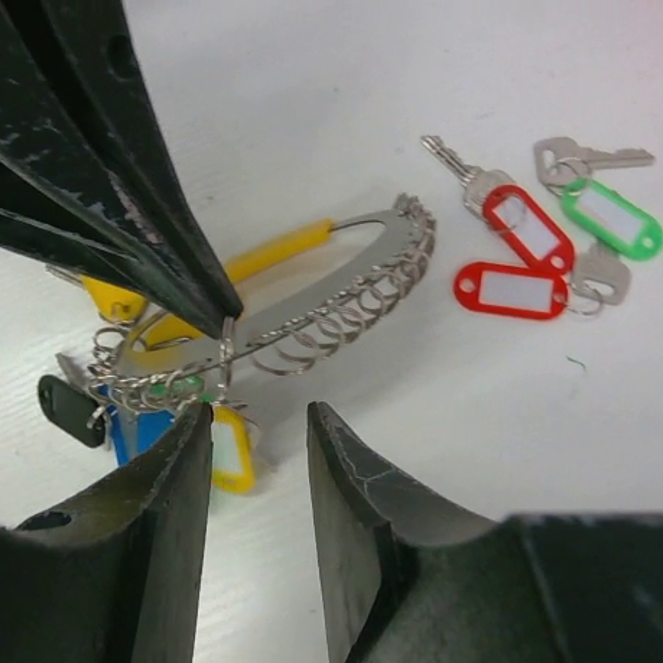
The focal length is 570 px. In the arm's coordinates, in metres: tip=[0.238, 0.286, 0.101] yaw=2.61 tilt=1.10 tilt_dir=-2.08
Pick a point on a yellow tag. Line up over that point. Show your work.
Yellow tag: pixel (240, 480)
Where the gripper would land: (269, 434)
Offset right in the picture: about -0.011 m
Offset up in the picture: about -0.018 m
Picture right, in the arm's axes = (cos(yaw), sin(yaw)) = (cos(2.61), sin(2.61)) = (-0.862, 0.507)
Picture up, in the arm's axes = (-sin(yaw), cos(yaw)) = (-0.507, -0.862)
Move = offset right * picture right + offset up * picture up = -0.011 * (-0.862, 0.507) + (-0.018) * (-0.507, -0.862) = (0.019, 0.010) m
Target = tip + move = (0.238, 0.286) + (0.019, 0.010) = (0.257, 0.296) m
Distance to move = sqrt(0.019^2 + 0.010^2) = 0.021 m
Lined up before the move (within 0.02 m)? 0.021 >= 0.02, so no
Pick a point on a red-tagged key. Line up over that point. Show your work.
Red-tagged key: pixel (487, 288)
Where the gripper would land: (269, 434)
Offset right in the picture: about 0.094 m
Offset up in the picture: about 0.062 m
Picture right, in the arm's axes = (cos(yaw), sin(yaw)) = (cos(2.61), sin(2.61)) = (-0.862, 0.507)
Picture up, in the arm's axes = (-sin(yaw), cos(yaw)) = (-0.507, -0.862)
Move = offset right * picture right + offset up * picture up = 0.094 * (-0.862, 0.507) + 0.062 * (-0.507, -0.862) = (-0.112, -0.006) m
Target = tip + move = (0.238, 0.286) + (-0.112, -0.006) = (0.126, 0.280) m
Distance to move = sqrt((-0.112)^2 + (-0.006)^2) = 0.112 m
Lined up before the move (within 0.02 m)? 0.112 >= 0.02, so no
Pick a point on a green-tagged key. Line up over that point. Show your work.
Green-tagged key: pixel (590, 202)
Where the gripper would land: (269, 434)
Offset right in the picture: about 0.142 m
Offset up in the picture: about 0.100 m
Picture right, in the arm's axes = (cos(yaw), sin(yaw)) = (cos(2.61), sin(2.61)) = (-0.862, 0.507)
Picture up, in the arm's axes = (-sin(yaw), cos(yaw)) = (-0.507, -0.862)
Move = offset right * picture right + offset up * picture up = 0.142 * (-0.862, 0.507) + 0.100 * (-0.507, -0.862) = (-0.173, -0.014) m
Target = tip + move = (0.238, 0.286) + (-0.173, -0.014) = (0.065, 0.272) m
Distance to move = sqrt((-0.173)^2 + (-0.014)^2) = 0.174 m
Lined up before the move (within 0.02 m)? 0.174 >= 0.02, so no
